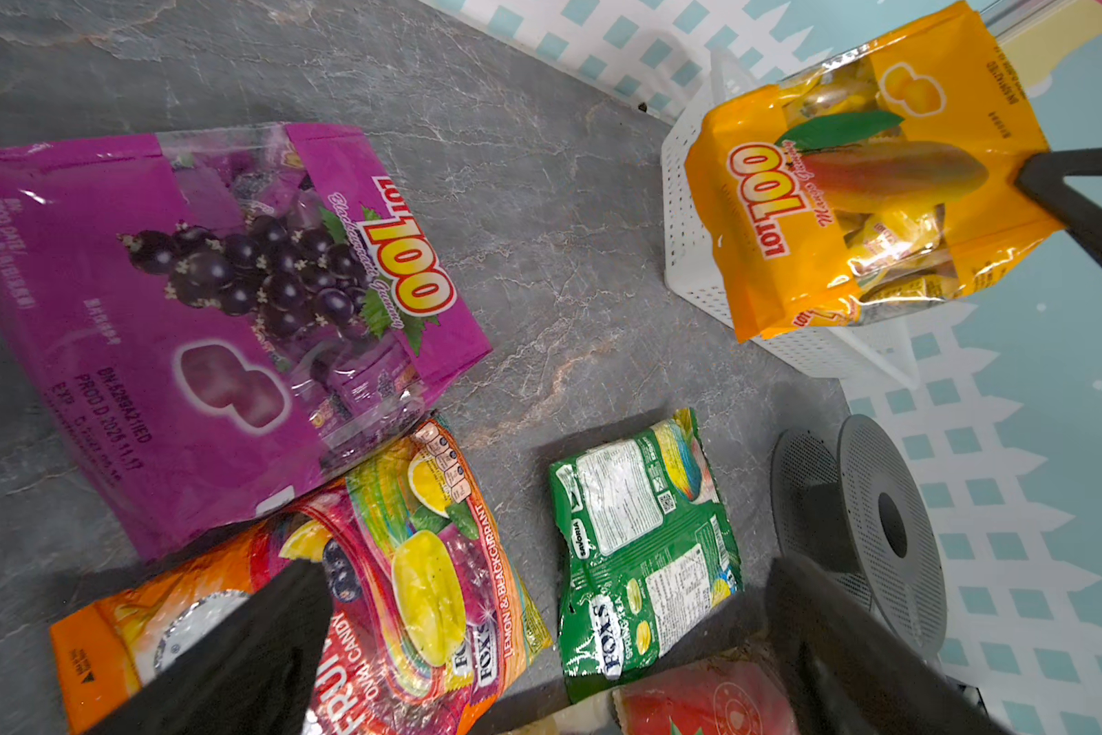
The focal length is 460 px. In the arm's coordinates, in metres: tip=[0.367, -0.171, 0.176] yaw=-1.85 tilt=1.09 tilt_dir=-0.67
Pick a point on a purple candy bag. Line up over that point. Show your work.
Purple candy bag: pixel (195, 326)
Going straight down, the gripper lands at: (347, 589)
Offset right in the picture ≈ -0.078 m
Offset up in the picture ≈ 0.076 m
Picture right, in the arm's axes = (cos(yaw), sin(yaw)) = (cos(-1.85), sin(-1.85)) = (-0.276, -0.961)
Picture up, in the arm's axes = (-sin(yaw), cos(yaw)) = (0.961, -0.276)
Move = offset right × picture right + offset up × picture up = -0.078 × (-0.276, -0.961) + 0.076 × (0.961, -0.276) = (0.095, 0.054) m
Target = tip + move = (0.367, -0.171) + (0.095, 0.054) = (0.462, -0.117) m
Length of the move = √(0.095² + 0.054²) = 0.109 m
Lined up before the move (within 0.02 m)? 0.109 ≥ 0.02, so no
